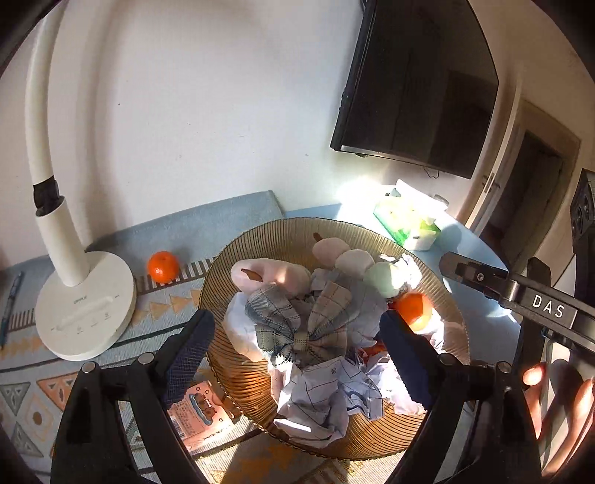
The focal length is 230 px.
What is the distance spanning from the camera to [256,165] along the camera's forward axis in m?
0.347

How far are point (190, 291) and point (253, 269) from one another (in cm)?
13.7

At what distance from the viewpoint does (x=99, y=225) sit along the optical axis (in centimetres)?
23.8

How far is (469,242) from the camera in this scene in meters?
0.422

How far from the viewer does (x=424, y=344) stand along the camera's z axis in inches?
2.99

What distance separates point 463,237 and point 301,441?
1.755ft

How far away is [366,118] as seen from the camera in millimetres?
270

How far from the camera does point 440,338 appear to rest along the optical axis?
191mm

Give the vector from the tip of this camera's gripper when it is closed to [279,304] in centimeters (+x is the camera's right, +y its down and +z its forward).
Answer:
(-1.0, 0.4, 2.7)

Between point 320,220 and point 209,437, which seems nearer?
point 209,437

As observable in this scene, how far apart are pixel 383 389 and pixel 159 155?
0.356 meters

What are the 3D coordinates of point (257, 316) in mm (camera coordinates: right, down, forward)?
(-26, 48, 156)

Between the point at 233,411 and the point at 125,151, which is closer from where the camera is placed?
the point at 233,411

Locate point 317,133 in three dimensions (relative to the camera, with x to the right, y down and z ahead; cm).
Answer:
(4.0, -20.5, 37.2)

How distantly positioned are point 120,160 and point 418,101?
1.552 feet

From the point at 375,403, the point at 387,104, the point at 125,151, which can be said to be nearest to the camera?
the point at 375,403

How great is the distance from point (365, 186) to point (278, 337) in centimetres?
50.7

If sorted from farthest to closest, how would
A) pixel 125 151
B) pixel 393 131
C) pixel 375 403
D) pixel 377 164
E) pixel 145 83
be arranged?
pixel 377 164
pixel 393 131
pixel 125 151
pixel 145 83
pixel 375 403

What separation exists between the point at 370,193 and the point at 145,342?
0.596 m

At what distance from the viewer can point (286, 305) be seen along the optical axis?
0.158m

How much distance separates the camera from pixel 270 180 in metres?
0.382

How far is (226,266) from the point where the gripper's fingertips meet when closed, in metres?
0.100

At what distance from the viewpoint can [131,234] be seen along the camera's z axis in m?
0.273

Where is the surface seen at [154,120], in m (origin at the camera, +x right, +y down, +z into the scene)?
(-0.174, -0.159, 0.212)

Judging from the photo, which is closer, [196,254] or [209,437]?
[209,437]

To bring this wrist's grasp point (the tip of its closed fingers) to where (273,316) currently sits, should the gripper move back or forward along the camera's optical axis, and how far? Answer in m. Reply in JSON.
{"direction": "forward", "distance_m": 0.023}

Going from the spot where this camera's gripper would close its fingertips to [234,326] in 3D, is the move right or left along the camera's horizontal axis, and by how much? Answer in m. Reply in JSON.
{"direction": "left", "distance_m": 0.048}
